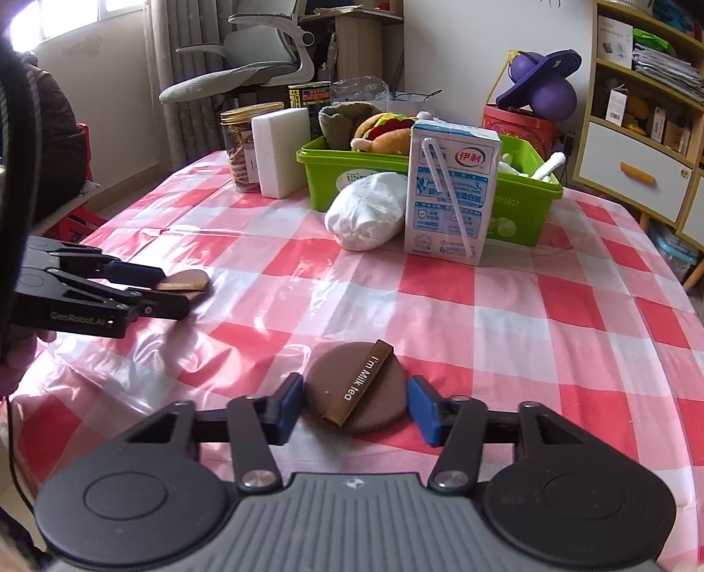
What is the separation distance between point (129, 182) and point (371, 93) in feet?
4.407

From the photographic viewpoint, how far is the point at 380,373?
0.152 meters

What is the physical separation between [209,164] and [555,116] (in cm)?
99.5

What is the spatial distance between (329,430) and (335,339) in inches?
2.58

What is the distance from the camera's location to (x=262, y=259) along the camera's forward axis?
27.2 cm

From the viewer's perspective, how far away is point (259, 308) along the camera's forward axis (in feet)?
0.736

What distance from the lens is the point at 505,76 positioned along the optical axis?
2.798 ft

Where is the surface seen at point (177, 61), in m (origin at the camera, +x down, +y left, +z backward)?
(-1.176, 0.855, -1.077)

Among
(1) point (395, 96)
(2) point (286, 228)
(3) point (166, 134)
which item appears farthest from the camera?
(3) point (166, 134)

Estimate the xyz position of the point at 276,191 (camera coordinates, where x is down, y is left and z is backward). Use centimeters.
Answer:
(-13.4, 9.1, -36.0)

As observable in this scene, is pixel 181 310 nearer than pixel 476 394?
No

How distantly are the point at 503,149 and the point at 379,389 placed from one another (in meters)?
0.405

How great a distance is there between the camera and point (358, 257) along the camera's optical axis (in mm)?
266

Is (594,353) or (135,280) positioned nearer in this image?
(594,353)

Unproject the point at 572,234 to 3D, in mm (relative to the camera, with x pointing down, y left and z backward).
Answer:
(-79, -243, -302)

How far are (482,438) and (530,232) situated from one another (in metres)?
0.263

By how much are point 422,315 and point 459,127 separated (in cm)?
14.2

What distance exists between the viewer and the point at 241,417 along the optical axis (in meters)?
0.082

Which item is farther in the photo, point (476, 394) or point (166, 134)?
point (166, 134)

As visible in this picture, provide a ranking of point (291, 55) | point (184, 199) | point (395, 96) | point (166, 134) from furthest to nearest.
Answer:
point (166, 134), point (395, 96), point (291, 55), point (184, 199)

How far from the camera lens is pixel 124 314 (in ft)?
0.492

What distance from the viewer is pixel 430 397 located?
104mm

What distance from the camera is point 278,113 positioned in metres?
0.312
